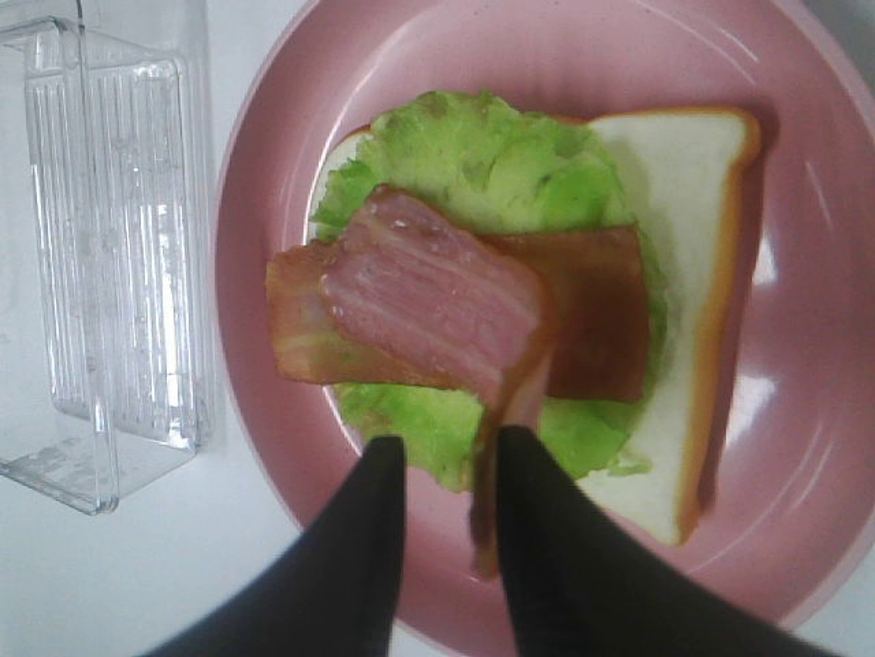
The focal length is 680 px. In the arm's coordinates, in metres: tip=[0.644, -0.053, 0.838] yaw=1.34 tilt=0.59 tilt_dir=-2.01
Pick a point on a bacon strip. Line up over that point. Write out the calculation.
Bacon strip: at (438, 293)
Spot straight below the gripper: (600, 403)
Offset right in the picture ≈ -0.046 m
Offset up in the picture ≈ 0.022 m
Picture right, in the arm's axes = (cos(yaw), sin(yaw)) = (cos(1.34), sin(1.34)) = (0.229, 0.973)
Picture up, in the arm's axes = (-sin(yaw), cos(yaw)) = (-0.973, 0.229)
Move = offset right × picture right + offset up × picture up = -0.046 × (0.229, 0.973) + 0.022 × (-0.973, 0.229) = (-0.032, -0.040) m
Target = tip + move = (0.644, -0.053) + (-0.032, -0.040) = (0.612, -0.093) m
Length of the move = √((-0.032)² + (-0.040)²) = 0.051 m
Already lined up (within 0.02 m)? 0.051 ≥ 0.02, so no
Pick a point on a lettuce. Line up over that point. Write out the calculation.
Lettuce: at (492, 164)
Spot straight below the gripper: (600, 403)
Offset right in the picture ≈ -0.035 m
Offset up in the picture ≈ 0.057 m
Picture right, in the arm's axes = (cos(yaw), sin(yaw)) = (cos(1.34), sin(1.34)) = (0.229, 0.973)
Picture up, in the arm's axes = (-sin(yaw), cos(yaw)) = (-0.973, 0.229)
Move = offset right × picture right + offset up × picture up = -0.035 × (0.229, 0.973) + 0.057 × (-0.973, 0.229) = (-0.063, -0.021) m
Target = tip + move = (0.644, -0.053) + (-0.063, -0.021) = (0.581, -0.074) m
Length of the move = √((-0.063)² + (-0.021)²) = 0.066 m
Already lined up (within 0.02 m)? 0.066 ≥ 0.02, so no
